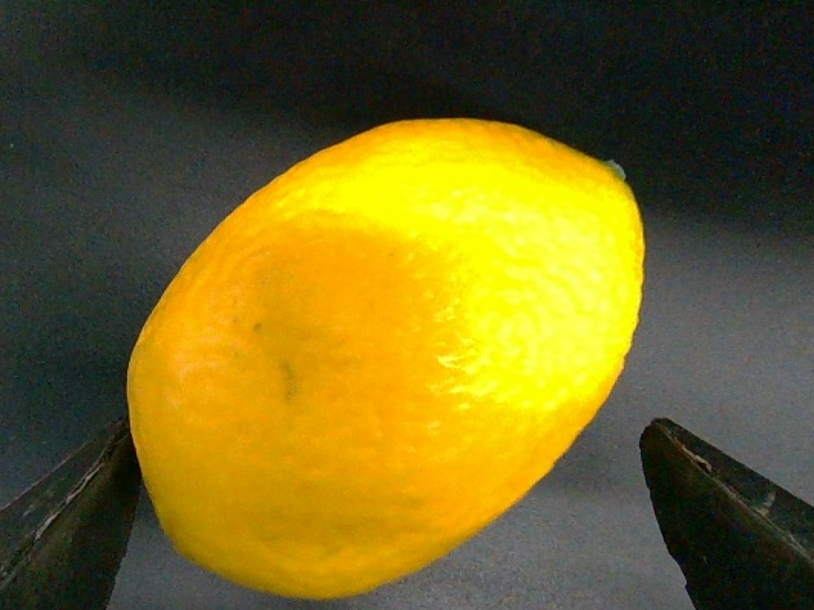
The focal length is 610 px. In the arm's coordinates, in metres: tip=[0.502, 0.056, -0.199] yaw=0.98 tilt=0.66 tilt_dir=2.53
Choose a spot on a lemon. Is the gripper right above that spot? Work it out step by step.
Lemon: pixel (384, 359)
Going straight down, the gripper lands at: (385, 439)
Gap right in the image: about -0.004 m
Gap up in the image: about 0.012 m
Image right, in the arm's axes = (cos(yaw), sin(yaw)) = (cos(0.98), sin(0.98)) = (0.557, 0.830)
Image up, in the arm's axes = (-sin(yaw), cos(yaw)) = (-0.830, 0.557)
Move = gap right * image right + gap up * image up = -0.004 * (0.557, 0.830) + 0.012 * (-0.830, 0.557) = (-0.012, 0.003) m
Goal = tip + move = (0.502, 0.056) + (-0.012, 0.003) = (0.490, 0.059) m
Distance to move = sqrt((-0.012)^2 + 0.003^2) = 0.012 m
Lined up (within 0.02 m)? 0.012 < 0.02, so yes
